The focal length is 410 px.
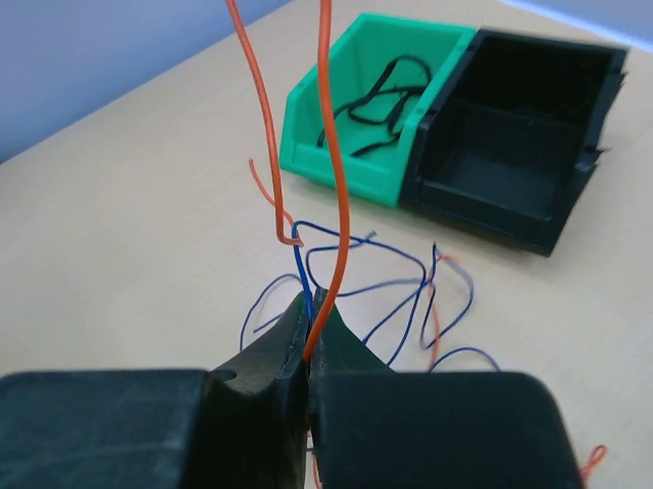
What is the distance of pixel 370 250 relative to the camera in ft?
1.13

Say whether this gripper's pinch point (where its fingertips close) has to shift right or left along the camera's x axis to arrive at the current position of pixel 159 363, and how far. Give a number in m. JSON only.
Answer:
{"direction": "left", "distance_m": 0.129}

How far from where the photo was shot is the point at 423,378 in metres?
0.03

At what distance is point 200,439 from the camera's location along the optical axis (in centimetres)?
3.2

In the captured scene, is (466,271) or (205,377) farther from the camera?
(466,271)

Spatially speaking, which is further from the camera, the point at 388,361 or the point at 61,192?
the point at 61,192

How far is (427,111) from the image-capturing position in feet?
1.02

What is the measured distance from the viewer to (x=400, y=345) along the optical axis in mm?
294

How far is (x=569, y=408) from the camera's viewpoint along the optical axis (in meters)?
0.25

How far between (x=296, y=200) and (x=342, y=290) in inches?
4.34

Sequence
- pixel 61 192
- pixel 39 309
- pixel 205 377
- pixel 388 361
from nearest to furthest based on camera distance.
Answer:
pixel 205 377
pixel 388 361
pixel 39 309
pixel 61 192

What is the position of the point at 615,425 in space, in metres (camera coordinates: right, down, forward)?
(0.176, 0.110, 0.244)

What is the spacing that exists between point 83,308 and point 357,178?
273 millimetres

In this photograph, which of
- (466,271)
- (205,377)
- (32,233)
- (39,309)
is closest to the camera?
(205,377)

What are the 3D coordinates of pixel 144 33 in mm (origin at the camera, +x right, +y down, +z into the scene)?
(-261, -304, 565)

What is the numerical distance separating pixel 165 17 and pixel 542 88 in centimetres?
50.9

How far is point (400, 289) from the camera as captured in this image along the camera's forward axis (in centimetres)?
32.0

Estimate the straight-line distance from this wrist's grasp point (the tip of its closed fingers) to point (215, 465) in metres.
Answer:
0.11

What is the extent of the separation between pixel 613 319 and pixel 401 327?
0.15 m

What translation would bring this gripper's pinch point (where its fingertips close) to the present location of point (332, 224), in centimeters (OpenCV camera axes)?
(0.9, -4.0, 21.7)

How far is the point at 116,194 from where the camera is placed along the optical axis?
17.32 inches

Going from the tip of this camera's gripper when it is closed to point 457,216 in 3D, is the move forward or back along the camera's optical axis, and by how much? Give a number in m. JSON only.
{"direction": "forward", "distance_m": 0.159}

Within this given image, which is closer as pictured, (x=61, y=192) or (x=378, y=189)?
(x=378, y=189)

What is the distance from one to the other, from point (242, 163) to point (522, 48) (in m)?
0.29

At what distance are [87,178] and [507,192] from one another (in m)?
0.45

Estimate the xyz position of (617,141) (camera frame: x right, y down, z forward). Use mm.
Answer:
(264, -97, 364)

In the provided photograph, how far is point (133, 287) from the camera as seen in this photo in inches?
14.38
